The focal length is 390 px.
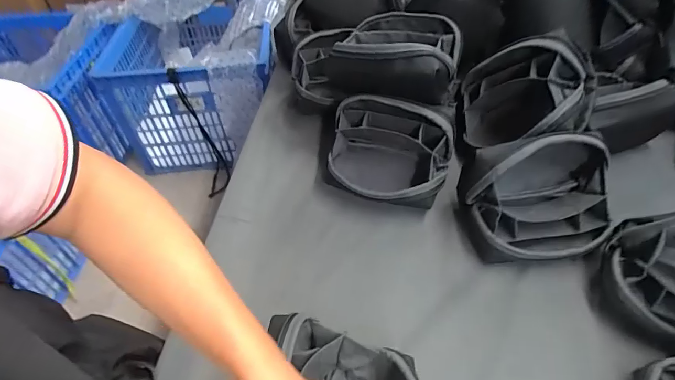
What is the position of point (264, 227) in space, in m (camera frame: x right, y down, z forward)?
(-0.104, 0.052, 0.558)

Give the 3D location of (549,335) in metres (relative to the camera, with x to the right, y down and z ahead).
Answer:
(0.240, 0.164, 0.445)

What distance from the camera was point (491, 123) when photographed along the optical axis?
668 millimetres

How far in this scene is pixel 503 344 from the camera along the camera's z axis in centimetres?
45.3

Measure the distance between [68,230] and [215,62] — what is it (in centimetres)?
143.0

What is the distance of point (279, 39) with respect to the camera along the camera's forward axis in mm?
832

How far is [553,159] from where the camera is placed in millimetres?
511

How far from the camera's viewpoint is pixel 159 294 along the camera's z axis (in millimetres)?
269

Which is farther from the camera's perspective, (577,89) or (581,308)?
(577,89)

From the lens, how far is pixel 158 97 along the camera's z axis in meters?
1.70

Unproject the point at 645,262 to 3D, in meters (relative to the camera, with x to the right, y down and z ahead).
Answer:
(0.320, 0.075, 0.408)

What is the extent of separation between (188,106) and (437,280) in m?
1.55

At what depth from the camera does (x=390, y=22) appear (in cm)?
61.0

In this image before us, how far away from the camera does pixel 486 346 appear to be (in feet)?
1.49

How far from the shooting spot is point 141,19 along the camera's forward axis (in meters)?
2.24

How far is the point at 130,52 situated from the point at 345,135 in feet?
6.93

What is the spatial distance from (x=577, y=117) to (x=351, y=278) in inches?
13.75

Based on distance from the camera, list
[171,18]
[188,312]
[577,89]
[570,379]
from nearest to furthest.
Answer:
[188,312]
[570,379]
[577,89]
[171,18]

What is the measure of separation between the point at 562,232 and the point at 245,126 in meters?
1.51

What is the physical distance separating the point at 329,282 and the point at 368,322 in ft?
0.21

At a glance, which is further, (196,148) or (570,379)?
(196,148)

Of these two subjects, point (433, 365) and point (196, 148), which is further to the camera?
point (196, 148)

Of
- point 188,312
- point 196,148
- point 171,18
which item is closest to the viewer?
point 188,312
